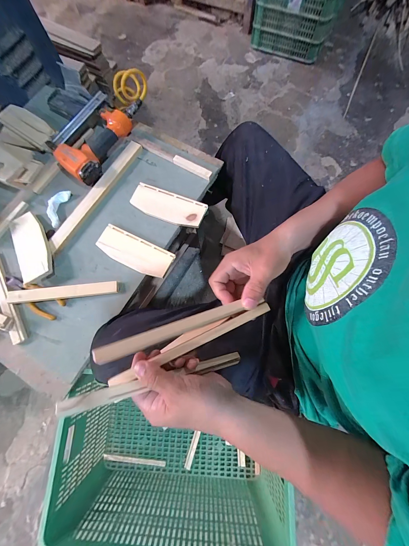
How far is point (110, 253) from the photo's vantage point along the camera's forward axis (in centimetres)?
49.2

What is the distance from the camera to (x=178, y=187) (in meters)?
0.55

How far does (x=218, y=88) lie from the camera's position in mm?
1240

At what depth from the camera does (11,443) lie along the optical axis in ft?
2.71

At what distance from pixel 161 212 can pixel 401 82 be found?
5.401 feet

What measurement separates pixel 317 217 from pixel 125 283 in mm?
400

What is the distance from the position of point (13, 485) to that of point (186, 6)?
2621mm

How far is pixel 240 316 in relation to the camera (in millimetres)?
300

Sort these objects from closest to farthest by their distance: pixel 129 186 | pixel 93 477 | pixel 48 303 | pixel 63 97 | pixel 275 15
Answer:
pixel 48 303
pixel 129 186
pixel 63 97
pixel 93 477
pixel 275 15

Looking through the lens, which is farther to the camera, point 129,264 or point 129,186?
point 129,186

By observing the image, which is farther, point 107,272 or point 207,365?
point 107,272

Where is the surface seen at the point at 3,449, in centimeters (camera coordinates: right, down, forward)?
(-77.8, 68.2, 82.0)

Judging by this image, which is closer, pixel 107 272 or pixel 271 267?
pixel 271 267

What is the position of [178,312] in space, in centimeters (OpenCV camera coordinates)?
(-5.4, 8.2, 44.3)

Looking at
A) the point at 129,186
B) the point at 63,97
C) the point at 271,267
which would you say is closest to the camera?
the point at 271,267

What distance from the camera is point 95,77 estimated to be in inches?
43.89

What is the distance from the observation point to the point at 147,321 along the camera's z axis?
417mm

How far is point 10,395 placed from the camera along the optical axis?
0.91 metres

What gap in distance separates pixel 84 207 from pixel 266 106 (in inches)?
47.00

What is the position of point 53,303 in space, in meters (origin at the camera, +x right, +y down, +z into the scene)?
(-0.339, 0.069, 0.476)

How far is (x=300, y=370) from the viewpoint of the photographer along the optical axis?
1.143 ft

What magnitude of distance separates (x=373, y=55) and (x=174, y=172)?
1574mm

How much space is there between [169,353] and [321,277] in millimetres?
221
